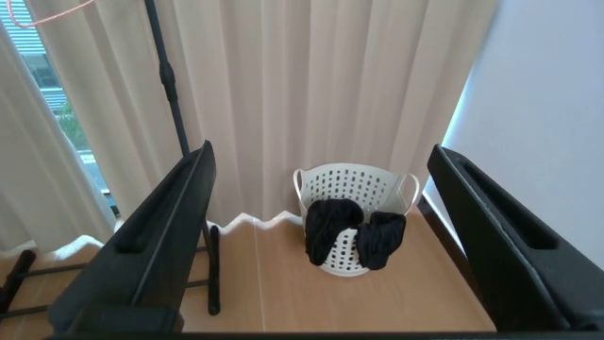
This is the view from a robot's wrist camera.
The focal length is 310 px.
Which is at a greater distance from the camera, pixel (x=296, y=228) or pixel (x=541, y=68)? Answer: Pixel (x=296, y=228)
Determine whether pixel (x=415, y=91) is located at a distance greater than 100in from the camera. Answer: No
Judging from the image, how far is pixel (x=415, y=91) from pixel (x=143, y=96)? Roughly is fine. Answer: 37in
